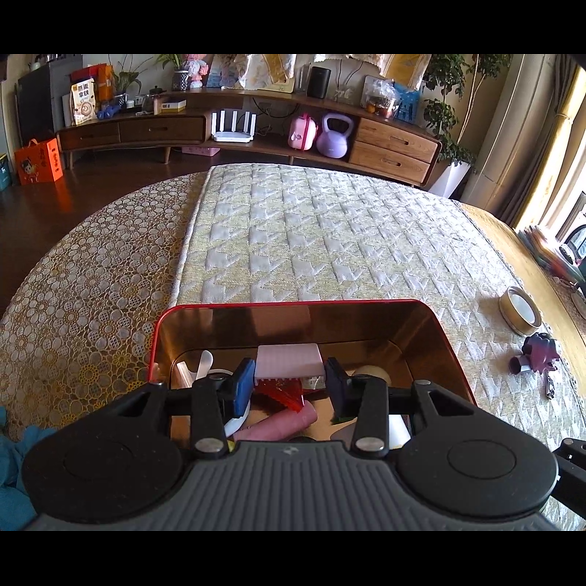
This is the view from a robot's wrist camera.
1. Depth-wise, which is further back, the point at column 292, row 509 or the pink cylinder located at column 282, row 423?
the pink cylinder located at column 282, row 423
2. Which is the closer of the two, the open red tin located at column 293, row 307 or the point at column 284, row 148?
the open red tin located at column 293, row 307
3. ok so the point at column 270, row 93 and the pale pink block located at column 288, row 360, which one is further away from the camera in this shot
the point at column 270, row 93
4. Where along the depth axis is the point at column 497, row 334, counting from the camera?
10.3 inches
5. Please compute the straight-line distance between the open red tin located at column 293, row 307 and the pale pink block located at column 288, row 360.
1.3 inches
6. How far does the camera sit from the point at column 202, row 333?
6.6 inches
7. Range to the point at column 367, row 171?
57.5 inches
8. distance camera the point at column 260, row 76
47.6 inches
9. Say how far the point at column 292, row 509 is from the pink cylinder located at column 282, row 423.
4.5 inches
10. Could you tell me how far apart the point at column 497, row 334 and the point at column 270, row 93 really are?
63.6 inches
